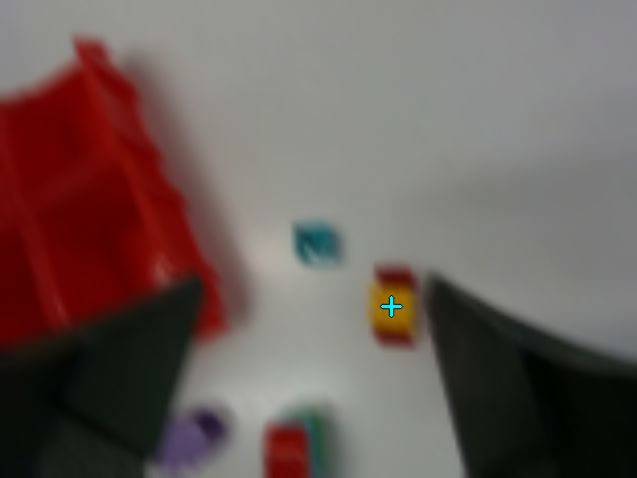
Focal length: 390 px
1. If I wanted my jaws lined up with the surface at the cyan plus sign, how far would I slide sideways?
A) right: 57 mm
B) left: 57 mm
A) right: 57 mm
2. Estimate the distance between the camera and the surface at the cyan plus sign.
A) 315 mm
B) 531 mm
A) 315 mm
